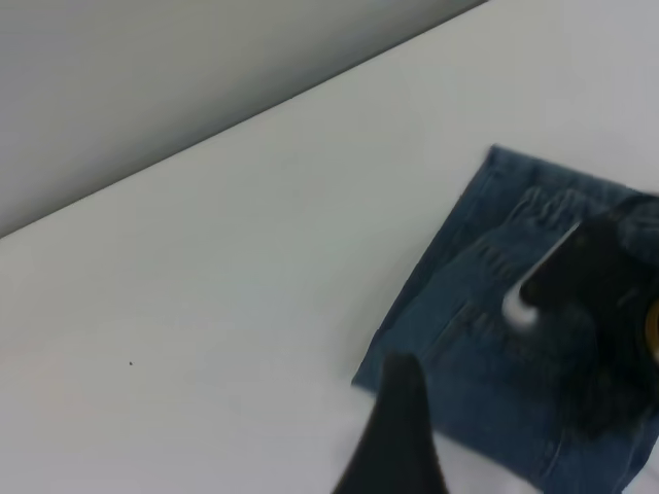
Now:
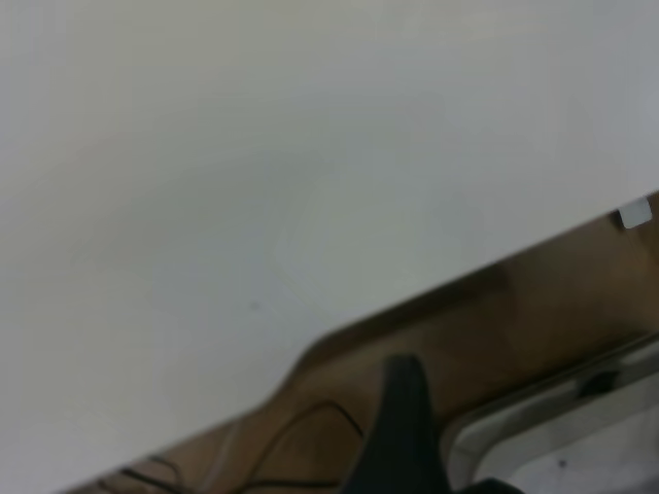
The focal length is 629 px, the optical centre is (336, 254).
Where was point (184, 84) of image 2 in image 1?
out of view
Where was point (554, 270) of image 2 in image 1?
out of view
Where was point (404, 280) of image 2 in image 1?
out of view
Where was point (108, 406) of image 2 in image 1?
out of view
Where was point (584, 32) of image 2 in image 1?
out of view
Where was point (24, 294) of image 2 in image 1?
out of view
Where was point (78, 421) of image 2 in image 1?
out of view
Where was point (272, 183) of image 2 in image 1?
out of view
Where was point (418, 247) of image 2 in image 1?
out of view
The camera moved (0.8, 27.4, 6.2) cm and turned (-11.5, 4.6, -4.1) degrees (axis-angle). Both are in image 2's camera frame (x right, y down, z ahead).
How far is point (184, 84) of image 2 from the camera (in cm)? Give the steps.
Same point in image 1: out of view, so can't triangulate
Depth ~ 43.4 cm
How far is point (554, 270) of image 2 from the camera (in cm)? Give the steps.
Same point in image 1: out of view, so can't triangulate
Depth ~ 123.4 cm
